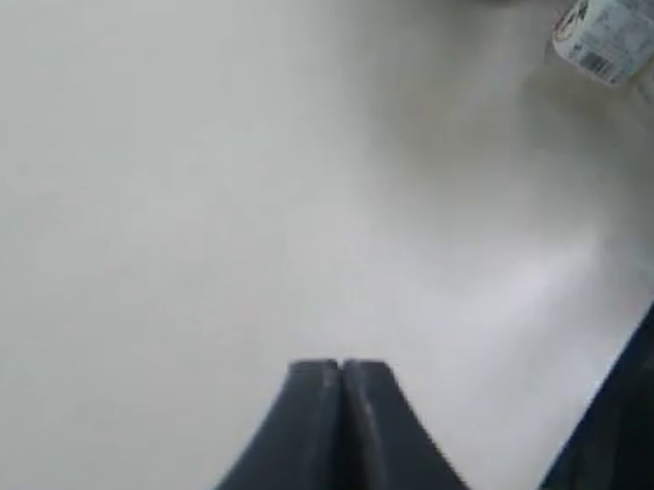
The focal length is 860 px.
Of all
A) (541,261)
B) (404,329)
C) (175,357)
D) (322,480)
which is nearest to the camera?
(322,480)

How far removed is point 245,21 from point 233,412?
0.927 feet

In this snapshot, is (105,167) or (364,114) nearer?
(105,167)

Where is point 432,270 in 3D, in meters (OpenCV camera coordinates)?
(0.060, 0.014, 0.485)

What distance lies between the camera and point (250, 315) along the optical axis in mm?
429

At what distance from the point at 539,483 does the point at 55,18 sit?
375mm

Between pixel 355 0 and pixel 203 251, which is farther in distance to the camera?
pixel 355 0

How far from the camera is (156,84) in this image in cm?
50.5

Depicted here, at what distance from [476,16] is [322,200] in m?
0.257

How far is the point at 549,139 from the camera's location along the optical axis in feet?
1.945

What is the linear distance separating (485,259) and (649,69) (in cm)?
24.1

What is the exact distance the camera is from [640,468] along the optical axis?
0.446m

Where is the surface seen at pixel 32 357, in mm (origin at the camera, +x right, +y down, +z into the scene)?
(-128, 49, 381)

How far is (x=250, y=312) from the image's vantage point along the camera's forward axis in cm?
43.0

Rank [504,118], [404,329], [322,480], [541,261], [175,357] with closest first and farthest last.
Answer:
[322,480] < [175,357] < [404,329] < [541,261] < [504,118]

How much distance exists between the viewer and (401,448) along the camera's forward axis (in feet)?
0.304

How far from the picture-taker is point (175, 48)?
1.740 feet

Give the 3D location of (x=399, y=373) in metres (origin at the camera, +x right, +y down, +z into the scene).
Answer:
(0.036, 0.064, 0.436)

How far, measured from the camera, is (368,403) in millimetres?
103

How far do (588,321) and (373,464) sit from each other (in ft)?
1.430

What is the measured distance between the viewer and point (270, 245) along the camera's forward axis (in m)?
0.458

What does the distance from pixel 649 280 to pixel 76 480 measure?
35.9 cm
